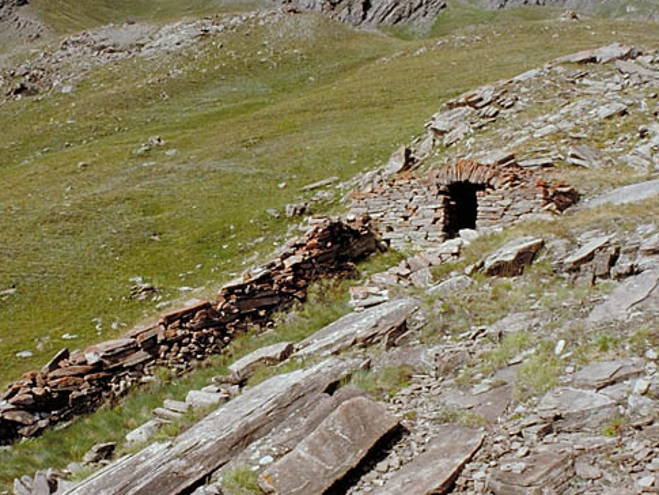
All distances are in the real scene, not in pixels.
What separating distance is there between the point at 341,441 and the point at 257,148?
115 ft

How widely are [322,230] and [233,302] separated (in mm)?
3556

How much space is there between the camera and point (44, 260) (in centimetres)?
2625

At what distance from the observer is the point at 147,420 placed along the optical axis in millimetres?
12352

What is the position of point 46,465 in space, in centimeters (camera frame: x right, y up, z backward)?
(-576, -445, -1184)

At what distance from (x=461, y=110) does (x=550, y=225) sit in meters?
15.4

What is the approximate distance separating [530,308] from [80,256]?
2111cm

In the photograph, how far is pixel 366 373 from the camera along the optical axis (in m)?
10.5

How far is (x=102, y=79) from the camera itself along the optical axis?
2750 inches

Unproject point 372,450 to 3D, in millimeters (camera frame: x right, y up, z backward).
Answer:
(581, -2790, -8376)

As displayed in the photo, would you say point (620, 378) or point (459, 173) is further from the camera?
point (459, 173)

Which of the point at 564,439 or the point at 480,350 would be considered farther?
the point at 480,350

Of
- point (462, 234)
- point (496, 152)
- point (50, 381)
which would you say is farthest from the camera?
point (496, 152)

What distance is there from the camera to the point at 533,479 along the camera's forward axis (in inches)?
287

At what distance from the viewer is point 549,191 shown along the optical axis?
55.0ft

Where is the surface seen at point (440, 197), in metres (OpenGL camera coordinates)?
(3.40, 1.54, -18.78)

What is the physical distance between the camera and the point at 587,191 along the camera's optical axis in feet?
57.2

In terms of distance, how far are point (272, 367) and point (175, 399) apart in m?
2.61

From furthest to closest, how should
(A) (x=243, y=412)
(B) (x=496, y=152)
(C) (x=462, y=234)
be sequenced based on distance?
(B) (x=496, y=152) > (C) (x=462, y=234) > (A) (x=243, y=412)

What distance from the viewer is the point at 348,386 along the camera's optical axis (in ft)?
31.5

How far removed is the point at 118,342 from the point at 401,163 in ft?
52.3

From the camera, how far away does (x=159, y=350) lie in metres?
14.6
